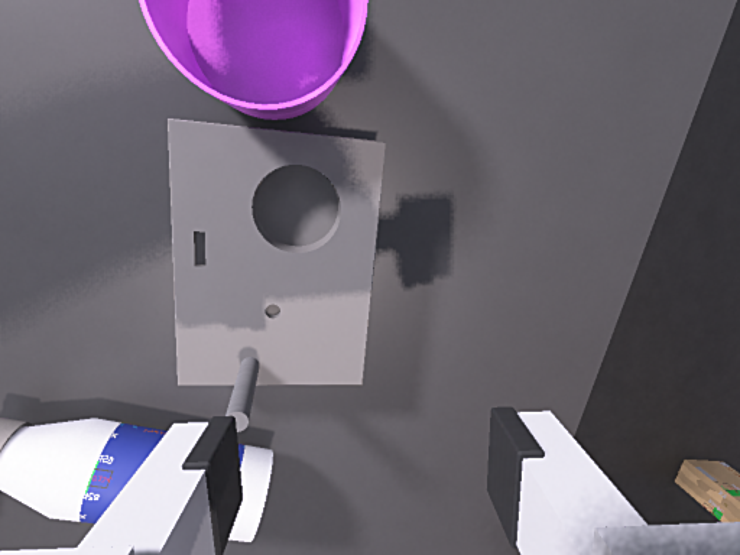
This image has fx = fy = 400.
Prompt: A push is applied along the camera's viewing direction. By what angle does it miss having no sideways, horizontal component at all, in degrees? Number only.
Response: 19

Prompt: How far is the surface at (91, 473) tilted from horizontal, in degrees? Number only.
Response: 38

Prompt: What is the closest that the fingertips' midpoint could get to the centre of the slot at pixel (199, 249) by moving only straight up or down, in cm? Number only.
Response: 7

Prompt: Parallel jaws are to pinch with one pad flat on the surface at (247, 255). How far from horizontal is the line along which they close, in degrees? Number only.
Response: 90

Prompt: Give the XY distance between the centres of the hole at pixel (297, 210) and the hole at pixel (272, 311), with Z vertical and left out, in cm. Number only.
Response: 5

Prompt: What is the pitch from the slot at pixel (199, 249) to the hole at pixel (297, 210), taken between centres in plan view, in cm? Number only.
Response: 4

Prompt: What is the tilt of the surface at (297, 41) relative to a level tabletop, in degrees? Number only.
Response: 0

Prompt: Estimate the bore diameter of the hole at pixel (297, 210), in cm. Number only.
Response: 4

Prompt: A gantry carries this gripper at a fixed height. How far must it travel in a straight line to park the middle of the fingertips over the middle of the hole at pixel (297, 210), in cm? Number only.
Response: 5

